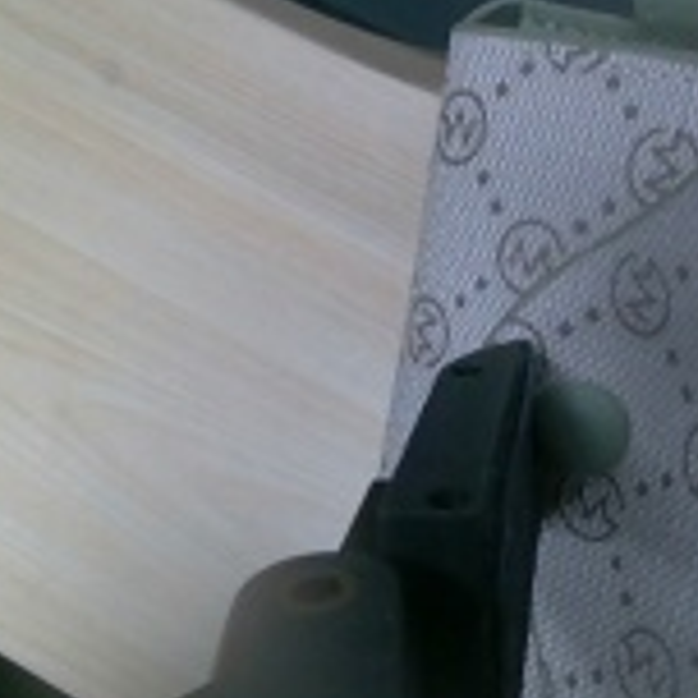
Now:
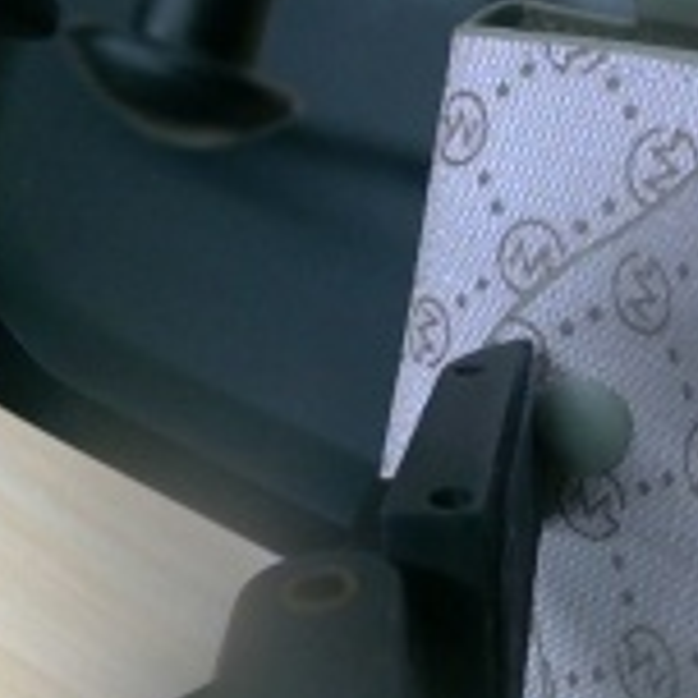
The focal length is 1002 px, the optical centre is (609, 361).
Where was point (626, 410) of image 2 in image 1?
moved
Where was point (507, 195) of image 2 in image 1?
moved
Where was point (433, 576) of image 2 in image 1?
on the gripper
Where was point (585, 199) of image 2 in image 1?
moved
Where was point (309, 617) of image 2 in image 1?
on the gripper
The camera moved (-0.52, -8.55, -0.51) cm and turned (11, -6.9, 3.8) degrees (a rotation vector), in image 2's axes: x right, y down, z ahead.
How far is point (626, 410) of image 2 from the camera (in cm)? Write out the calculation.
Same point in image 1: it moved, so can't triangulate
Depth by eye ≈ 8.9 cm
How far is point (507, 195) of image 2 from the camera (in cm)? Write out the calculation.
Same point in image 1: it moved, so can't triangulate
Depth by eye ≈ 9.2 cm
